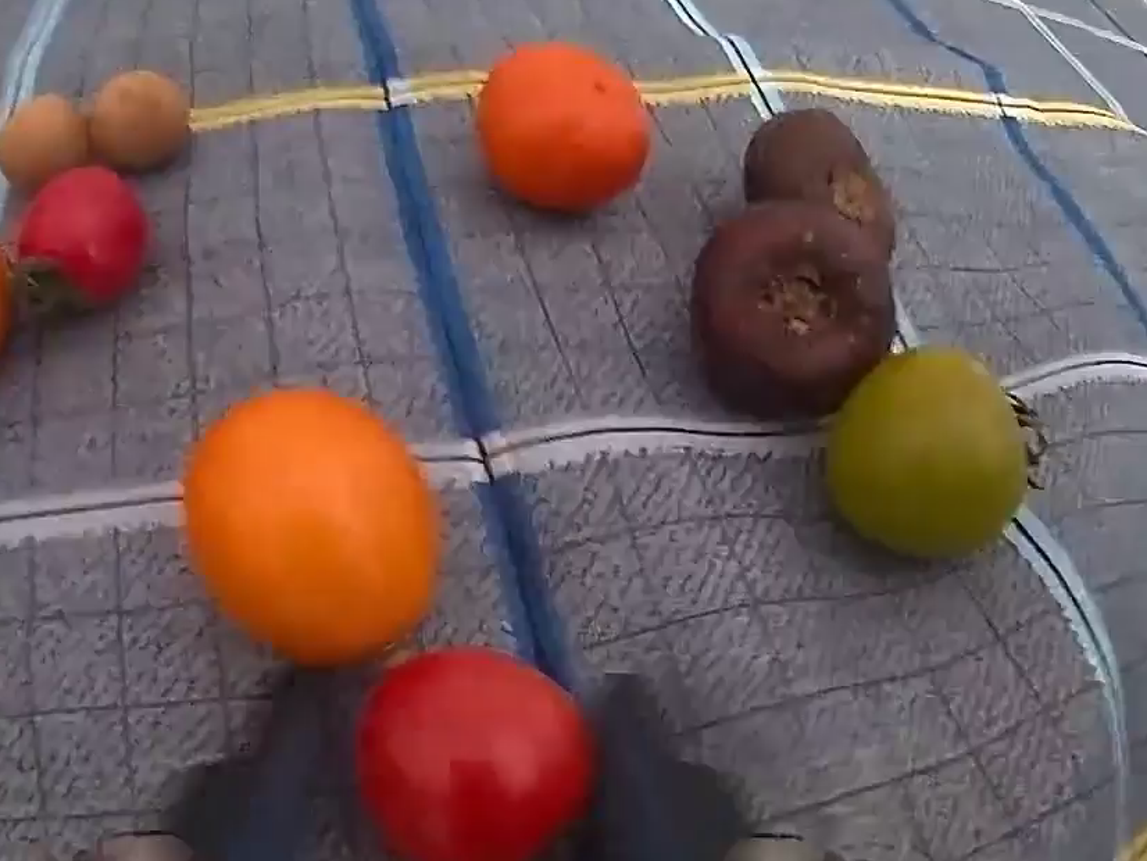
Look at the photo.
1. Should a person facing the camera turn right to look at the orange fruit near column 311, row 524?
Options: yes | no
yes
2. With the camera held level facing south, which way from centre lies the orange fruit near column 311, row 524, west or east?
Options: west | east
east
